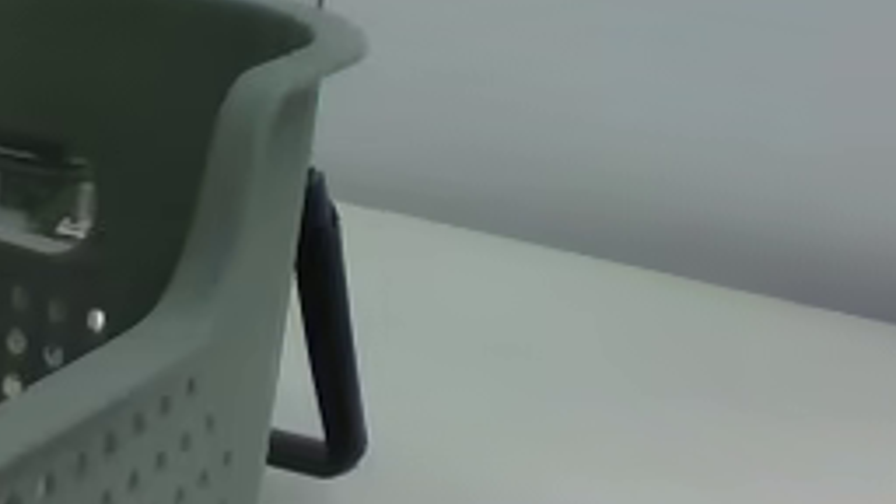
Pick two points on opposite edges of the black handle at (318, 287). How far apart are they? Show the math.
Actual size ≈ 9.3 cm
Opposite edges: (318, 173), (318, 477)
Apparent size = 477 - 173 = 304 px
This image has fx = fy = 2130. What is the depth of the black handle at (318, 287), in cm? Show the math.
Depth = focal length × actual size / apparent size = 2130 × 9.3 / 304 = 65.2 cm
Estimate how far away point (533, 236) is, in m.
0.995
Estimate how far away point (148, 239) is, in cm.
44.8
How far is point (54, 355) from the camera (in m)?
0.467
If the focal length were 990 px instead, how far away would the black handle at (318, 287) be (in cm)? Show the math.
Depth = focal length × actual size / apparent size = 990 × 9.3 / 304 = 30.3 cm
